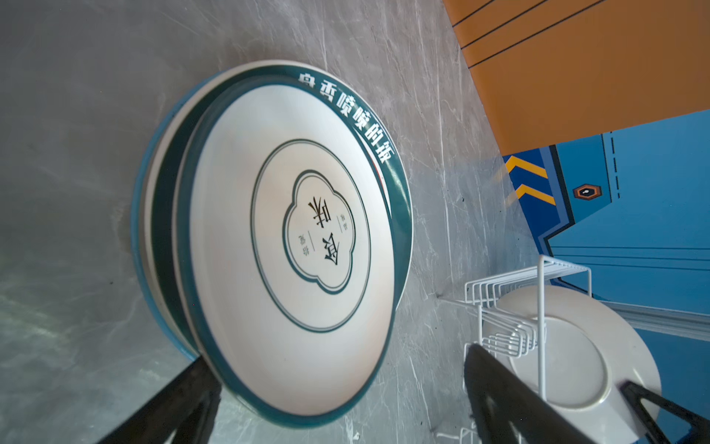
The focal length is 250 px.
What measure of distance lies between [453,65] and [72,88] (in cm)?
43.5

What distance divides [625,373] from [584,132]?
37.1 cm

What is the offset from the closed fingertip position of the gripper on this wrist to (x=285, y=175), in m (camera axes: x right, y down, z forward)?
(-0.037, -0.075, 0.059)

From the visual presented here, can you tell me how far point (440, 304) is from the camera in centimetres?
32.5

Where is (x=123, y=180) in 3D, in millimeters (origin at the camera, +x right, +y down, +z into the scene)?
(-116, -18, 130)

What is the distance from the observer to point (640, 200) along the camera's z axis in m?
0.492

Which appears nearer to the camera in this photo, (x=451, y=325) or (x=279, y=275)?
(x=279, y=275)

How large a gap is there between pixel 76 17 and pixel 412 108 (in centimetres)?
28.6

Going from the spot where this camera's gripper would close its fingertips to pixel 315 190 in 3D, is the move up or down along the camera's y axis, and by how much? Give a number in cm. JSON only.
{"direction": "up", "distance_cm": 6.9}

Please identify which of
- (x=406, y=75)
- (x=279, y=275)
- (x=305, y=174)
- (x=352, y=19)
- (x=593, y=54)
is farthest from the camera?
(x=593, y=54)

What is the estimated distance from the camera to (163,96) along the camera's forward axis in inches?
5.63

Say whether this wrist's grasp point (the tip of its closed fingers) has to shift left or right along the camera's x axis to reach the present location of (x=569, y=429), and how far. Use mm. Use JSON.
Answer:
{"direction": "right", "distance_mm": 55}

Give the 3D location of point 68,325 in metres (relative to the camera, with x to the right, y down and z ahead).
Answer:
(-0.128, 0.046, 0.115)

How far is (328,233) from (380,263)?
0.059 meters

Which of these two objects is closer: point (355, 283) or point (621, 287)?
point (355, 283)

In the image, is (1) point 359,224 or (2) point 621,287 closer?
(1) point 359,224

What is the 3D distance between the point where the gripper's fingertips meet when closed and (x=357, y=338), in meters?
0.083

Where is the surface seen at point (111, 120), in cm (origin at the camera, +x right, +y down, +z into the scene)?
(-12.1, -4.7, 12.8)

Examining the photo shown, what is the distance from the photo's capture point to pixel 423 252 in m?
0.308

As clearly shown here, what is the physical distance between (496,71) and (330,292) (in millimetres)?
489

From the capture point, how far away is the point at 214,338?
0.287 ft

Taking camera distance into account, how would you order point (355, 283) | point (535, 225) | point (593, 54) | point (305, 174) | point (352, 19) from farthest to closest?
1. point (535, 225)
2. point (593, 54)
3. point (352, 19)
4. point (355, 283)
5. point (305, 174)

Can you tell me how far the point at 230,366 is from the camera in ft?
0.298

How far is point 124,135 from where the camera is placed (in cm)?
13.1

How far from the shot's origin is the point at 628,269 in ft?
2.047

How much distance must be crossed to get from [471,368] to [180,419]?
95 millimetres

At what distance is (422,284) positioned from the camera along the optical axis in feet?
0.991
